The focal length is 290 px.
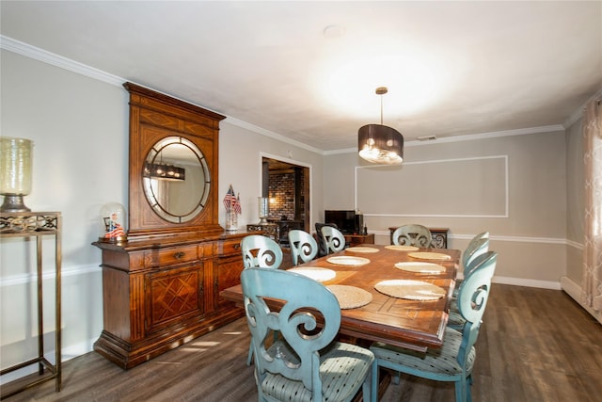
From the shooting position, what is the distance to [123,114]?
107 inches

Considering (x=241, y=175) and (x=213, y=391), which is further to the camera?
(x=241, y=175)

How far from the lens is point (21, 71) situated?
7.00 ft

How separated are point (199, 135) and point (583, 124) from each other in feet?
14.7

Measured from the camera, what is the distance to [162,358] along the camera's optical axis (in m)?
2.39

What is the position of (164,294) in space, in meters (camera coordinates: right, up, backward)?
(-1.18, -0.81, -2.50)

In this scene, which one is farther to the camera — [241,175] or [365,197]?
[365,197]

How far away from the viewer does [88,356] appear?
2406 mm

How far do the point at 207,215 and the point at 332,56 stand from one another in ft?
7.34

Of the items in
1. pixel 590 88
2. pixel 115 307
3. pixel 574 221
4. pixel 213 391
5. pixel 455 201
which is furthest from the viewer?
pixel 455 201

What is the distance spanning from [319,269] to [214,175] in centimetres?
206

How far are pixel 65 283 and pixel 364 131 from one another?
2.83m

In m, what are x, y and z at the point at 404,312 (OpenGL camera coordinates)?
(0.47, -0.50, -1.31)

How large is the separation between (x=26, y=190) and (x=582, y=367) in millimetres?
4254

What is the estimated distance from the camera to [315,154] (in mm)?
5945

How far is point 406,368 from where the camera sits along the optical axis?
151 cm

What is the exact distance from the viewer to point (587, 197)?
3.21 metres

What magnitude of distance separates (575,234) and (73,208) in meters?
5.78

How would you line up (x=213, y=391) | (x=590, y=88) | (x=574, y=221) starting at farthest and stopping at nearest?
(x=574, y=221), (x=590, y=88), (x=213, y=391)

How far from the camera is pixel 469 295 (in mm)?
1360

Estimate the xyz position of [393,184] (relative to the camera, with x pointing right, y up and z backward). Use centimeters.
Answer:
(178, 33, -555)

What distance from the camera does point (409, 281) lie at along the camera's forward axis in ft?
5.82
